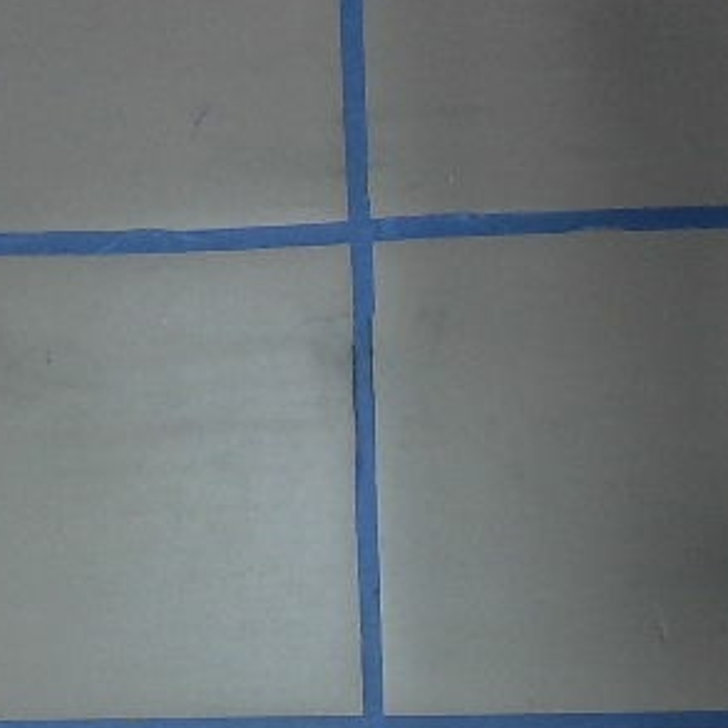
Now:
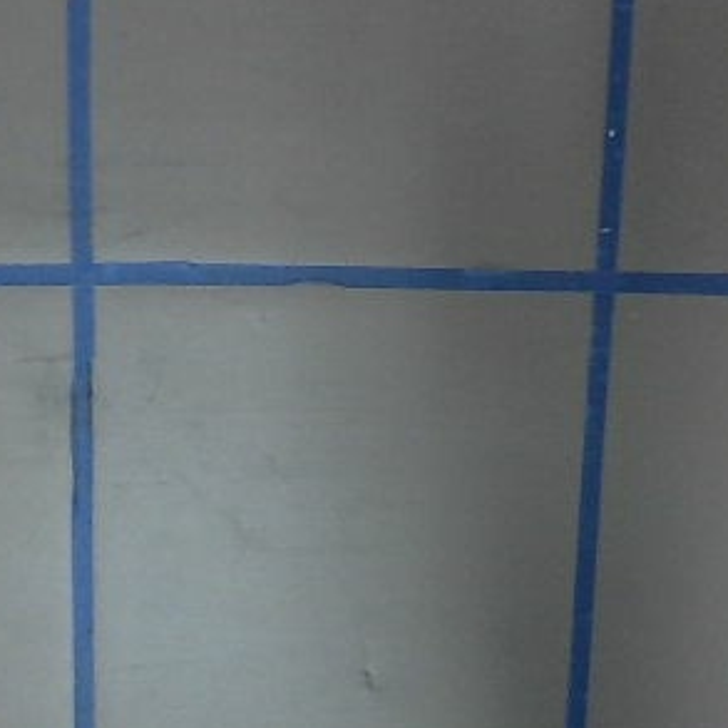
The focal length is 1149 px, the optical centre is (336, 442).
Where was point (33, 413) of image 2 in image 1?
[314, 375]
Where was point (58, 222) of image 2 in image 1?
[335, 179]
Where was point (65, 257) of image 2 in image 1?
[343, 214]
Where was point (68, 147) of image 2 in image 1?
[344, 102]
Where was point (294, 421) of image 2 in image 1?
[579, 370]
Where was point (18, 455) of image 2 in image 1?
[299, 418]
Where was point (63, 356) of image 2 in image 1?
[342, 316]
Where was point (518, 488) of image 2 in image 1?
out of view
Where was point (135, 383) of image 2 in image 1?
[416, 340]
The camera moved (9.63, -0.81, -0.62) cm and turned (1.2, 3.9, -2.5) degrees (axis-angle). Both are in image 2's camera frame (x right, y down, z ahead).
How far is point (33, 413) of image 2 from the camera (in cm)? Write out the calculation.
Same point in image 1: (314, 375)
Lens distortion: small
Corrected for the turn = (314, 375) rotated by (-1.2, -3.9, 2.5) degrees = (238, 396)
Disparity in x = 238 - 33 = 205 px
Pixels from centre = 238 - 336 = -98 px
Depth = (focal length * move right - pixels from centre * move ahead) / disparity = (1149 * 9.63 - (-98) * (-0.62)) / 205 = (11064.87 - 60.76) / 205 = 11004.11 / 205 = 53.7 cm
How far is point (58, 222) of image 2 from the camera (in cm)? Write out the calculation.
Same point in image 1: (335, 179)
Lens distortion: small
Corrected for the turn = (335, 179) rotated by (-1.2, -3.9, 2.5) degrees = (268, 202)
Disparity in x = 268 - 58 = 210 px
Pixels from centre = 268 - 336 = -68 px
Depth = (focal length * move right - pixels from centre * move ahead) / disparity = (1149 * 9.63 - (-68) * (-0.62)) / 210 = (11064.87 - 42.16) / 210 = 11022.71 / 210 = 52.5 cm
